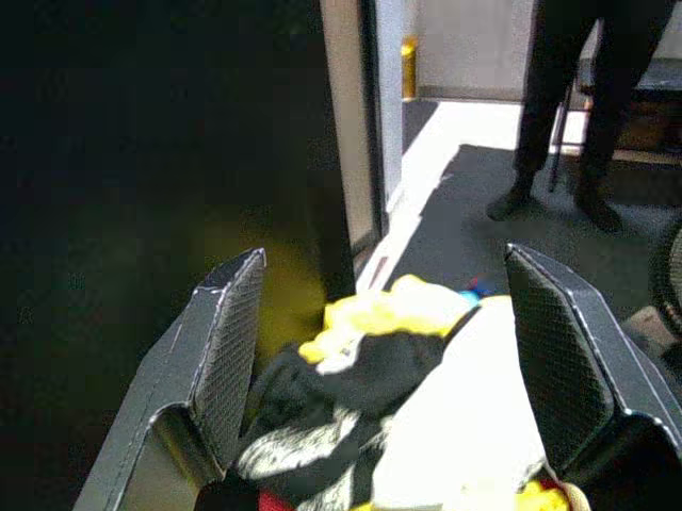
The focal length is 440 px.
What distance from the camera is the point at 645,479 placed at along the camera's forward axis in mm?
66

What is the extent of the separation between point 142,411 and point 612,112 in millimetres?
1452

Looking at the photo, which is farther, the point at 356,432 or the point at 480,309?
the point at 480,309

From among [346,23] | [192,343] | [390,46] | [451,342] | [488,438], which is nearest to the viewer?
[192,343]

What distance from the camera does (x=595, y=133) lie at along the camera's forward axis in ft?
4.21

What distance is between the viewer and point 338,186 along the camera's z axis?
1.632ft

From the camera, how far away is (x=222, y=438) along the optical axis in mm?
79

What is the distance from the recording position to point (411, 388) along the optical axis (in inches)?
12.58

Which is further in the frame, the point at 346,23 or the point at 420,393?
the point at 346,23

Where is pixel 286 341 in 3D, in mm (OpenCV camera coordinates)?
(-60, 89, 451)

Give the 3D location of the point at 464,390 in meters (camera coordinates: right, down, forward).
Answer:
(0.083, 0.095, 0.306)

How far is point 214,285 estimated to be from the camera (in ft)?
0.29

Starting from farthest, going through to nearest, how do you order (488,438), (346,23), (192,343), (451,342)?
1. (346,23)
2. (451,342)
3. (488,438)
4. (192,343)

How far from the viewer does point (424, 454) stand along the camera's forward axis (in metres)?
0.29

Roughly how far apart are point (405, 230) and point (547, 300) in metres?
1.35

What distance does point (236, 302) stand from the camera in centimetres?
8.9

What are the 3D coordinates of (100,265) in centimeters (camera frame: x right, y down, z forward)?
(-13.5, 0.6, 24.2)

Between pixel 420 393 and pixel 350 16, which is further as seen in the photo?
pixel 350 16

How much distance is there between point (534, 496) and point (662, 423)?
1.075 ft

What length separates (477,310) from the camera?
36.6 cm

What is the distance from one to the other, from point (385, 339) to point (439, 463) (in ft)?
0.34

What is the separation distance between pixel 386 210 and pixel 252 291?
50.13 inches
